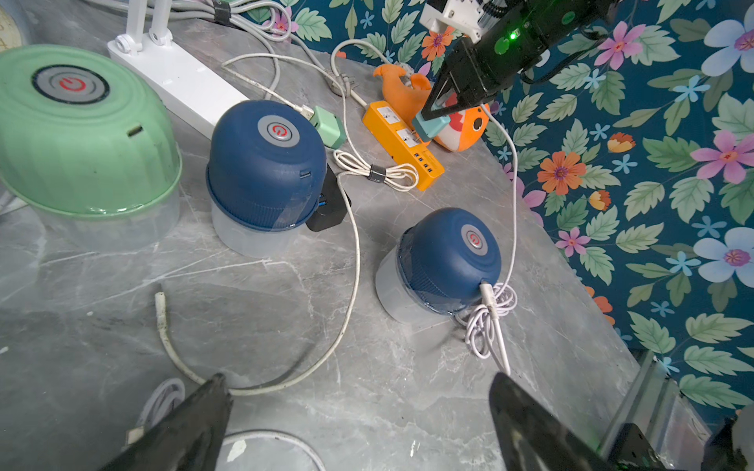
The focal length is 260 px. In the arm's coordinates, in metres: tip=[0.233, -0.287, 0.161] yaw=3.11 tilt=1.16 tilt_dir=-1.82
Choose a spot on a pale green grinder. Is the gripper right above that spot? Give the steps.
Pale green grinder: pixel (81, 134)
Going straight down, the gripper lands at: (279, 418)
Gap right in the image ~ -0.141 m
Gap up in the image ~ 0.105 m
Image right, in the arm's axes = (cos(yaw), sin(yaw)) = (cos(3.11), sin(3.11)) = (-1.000, 0.032)
Image up, in the arm's axes = (-sin(yaw), cos(yaw)) = (-0.032, -1.000)
Move = gap right * image right + gap up * image up = -0.141 * (-1.000, 0.032) + 0.105 * (-0.032, -1.000) = (0.138, -0.110) m
Goal = tip + move = (0.233, -0.287) + (0.138, -0.110) = (0.371, -0.397) m
Distance to move = sqrt(0.138**2 + (-0.110)**2) = 0.176 m
Lined up (within 0.02 m)? 0.176 >= 0.02, so no
